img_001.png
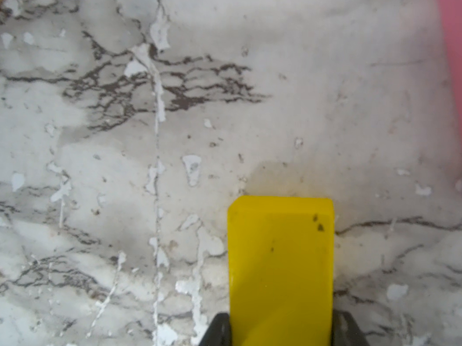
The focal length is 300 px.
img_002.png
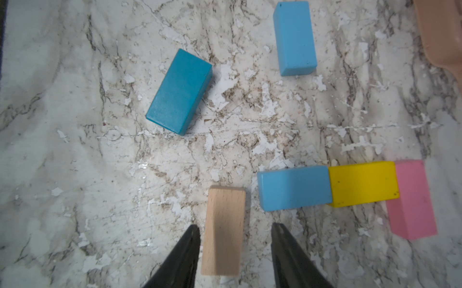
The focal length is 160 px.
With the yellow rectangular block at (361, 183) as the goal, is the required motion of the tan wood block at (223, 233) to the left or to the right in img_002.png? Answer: Right.
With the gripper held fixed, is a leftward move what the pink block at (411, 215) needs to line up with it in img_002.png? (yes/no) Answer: Yes.
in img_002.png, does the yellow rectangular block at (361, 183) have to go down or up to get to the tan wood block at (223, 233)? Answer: Down.
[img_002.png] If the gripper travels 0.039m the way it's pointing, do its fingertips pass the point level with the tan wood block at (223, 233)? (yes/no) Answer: Yes.
